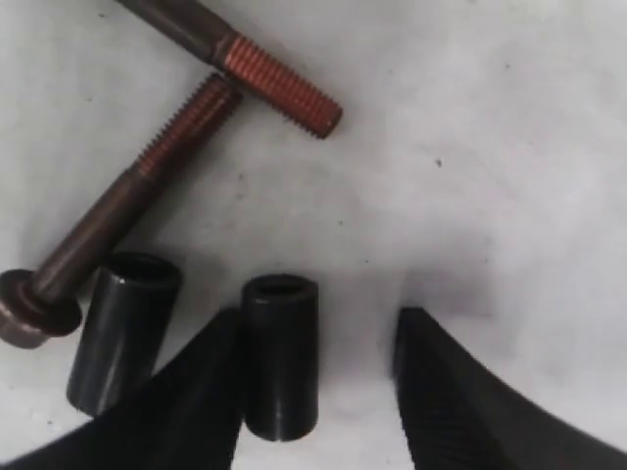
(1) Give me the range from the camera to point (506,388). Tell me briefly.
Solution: 8.1 centimeters or so.
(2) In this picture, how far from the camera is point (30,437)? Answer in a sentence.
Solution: Its depth is about 12.9 centimeters.
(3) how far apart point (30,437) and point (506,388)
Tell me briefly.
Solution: Around 12.1 centimeters, point to point.
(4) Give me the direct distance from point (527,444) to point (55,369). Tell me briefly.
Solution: Around 11.2 centimeters, point to point.
